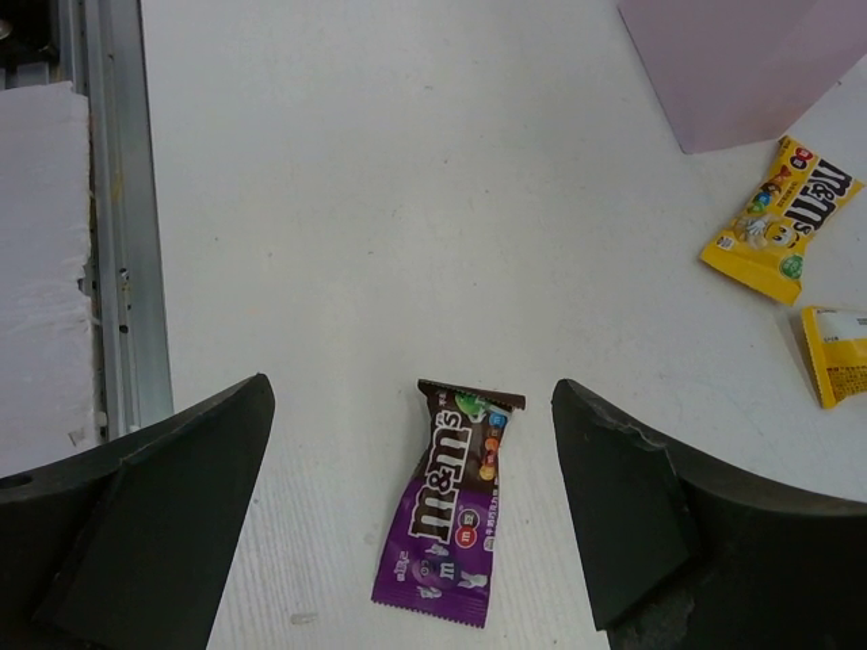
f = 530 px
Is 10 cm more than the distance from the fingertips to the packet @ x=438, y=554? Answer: no
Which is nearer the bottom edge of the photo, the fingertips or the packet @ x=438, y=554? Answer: the packet @ x=438, y=554
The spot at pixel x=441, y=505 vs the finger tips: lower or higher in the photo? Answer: lower
